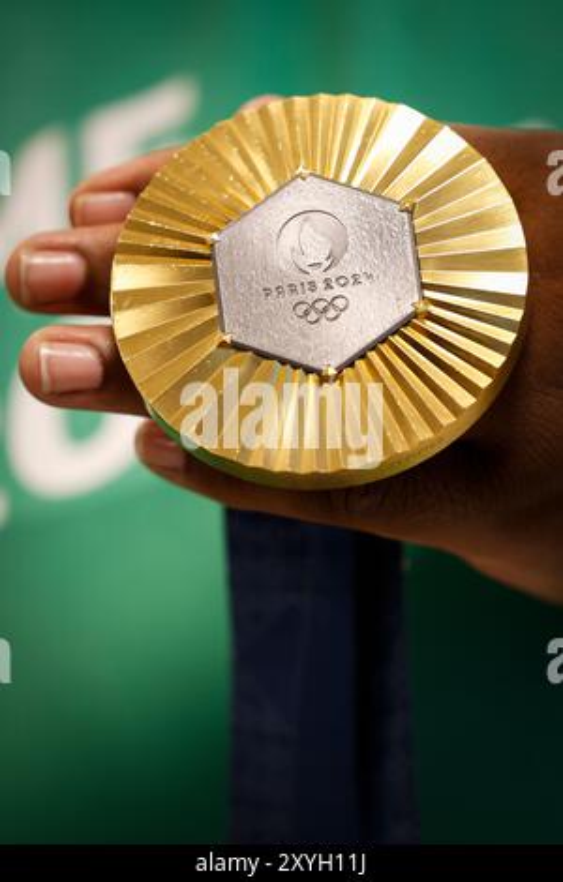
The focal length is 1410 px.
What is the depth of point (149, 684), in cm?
42.5
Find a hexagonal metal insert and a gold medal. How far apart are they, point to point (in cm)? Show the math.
Hexagonal metal insert: pixel (316, 273), depth ≈ 28.8 cm
Gold medal: pixel (321, 291), depth ≈ 28.7 cm
Gap across the image ≈ 0.4 cm
Depth gap = 28.8 − 28.7 = 0.1 cm
Distance = √(gap across the image² + depth gap²) = √(0.4² + 0.1²) = 0.4 cm
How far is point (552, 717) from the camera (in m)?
0.404
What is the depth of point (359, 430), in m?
0.279
